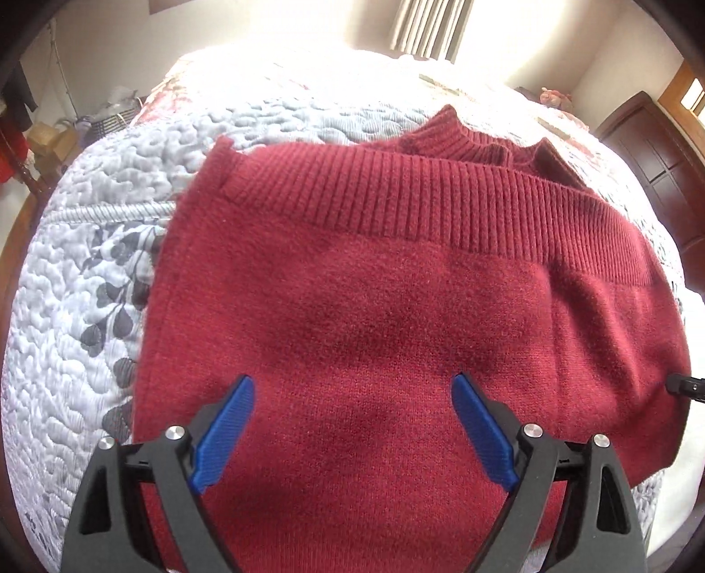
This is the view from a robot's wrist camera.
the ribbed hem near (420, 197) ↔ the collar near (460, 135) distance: 3.4 in.
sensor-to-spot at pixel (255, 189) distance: 6.3 in.
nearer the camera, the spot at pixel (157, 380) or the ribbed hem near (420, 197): The spot at pixel (157, 380).
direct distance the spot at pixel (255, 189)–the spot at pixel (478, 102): 37.5 in.
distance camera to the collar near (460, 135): 7.4 in.
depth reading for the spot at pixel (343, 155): 6.9 in.
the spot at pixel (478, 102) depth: 28.4 in.
